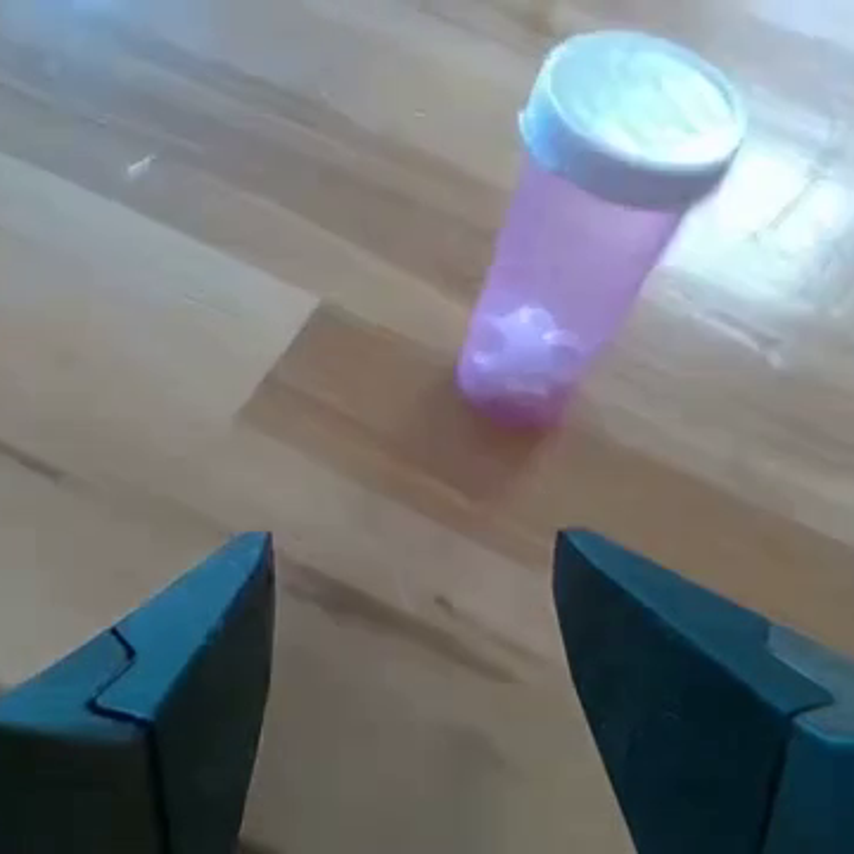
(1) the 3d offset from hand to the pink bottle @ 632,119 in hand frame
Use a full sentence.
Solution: To bring the fingertips to the pink bottle, the gripper must move 23 millimetres to the right, 58 millimetres up and 3 millimetres forward.
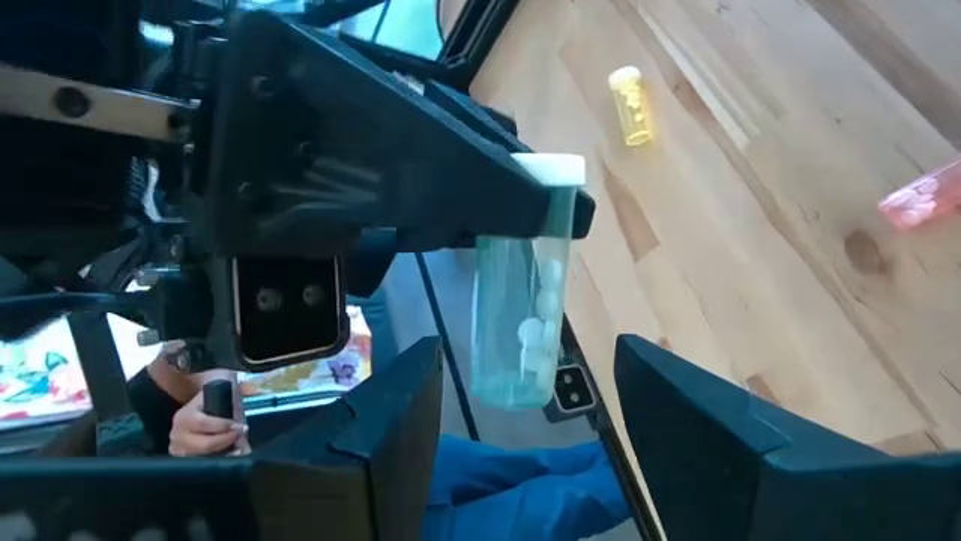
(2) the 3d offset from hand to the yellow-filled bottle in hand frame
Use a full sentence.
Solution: To bring the fingertips to the yellow-filled bottle, the gripper must move 107 millimetres to the right, 66 millimetres up and 360 millimetres forward.
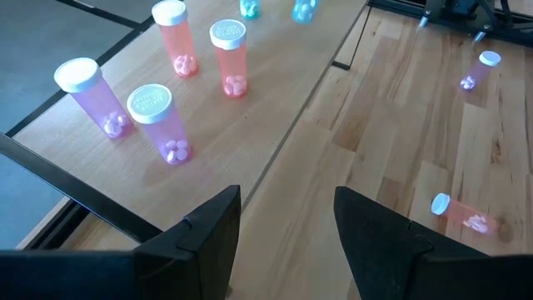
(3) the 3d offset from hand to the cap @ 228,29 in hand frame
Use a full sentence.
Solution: To bring the fingertips to the cap @ 228,29, the gripper must move 40 millimetres to the left, 73 millimetres up and 119 millimetres forward.
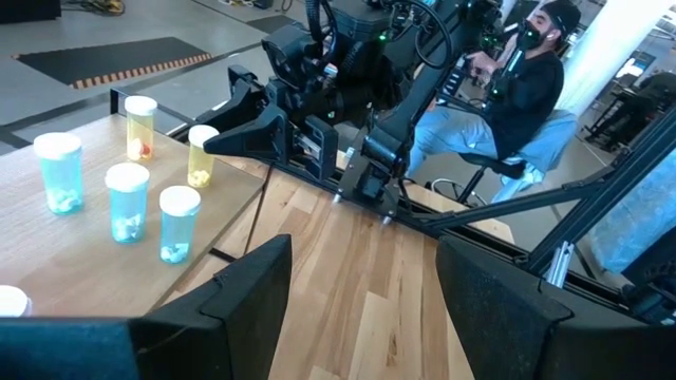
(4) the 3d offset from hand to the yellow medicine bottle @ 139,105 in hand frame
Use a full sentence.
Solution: To bring the fingertips to the yellow medicine bottle @ 139,105, the gripper must move 201 millimetres to the left, 24 millimetres up and 235 millimetres forward.
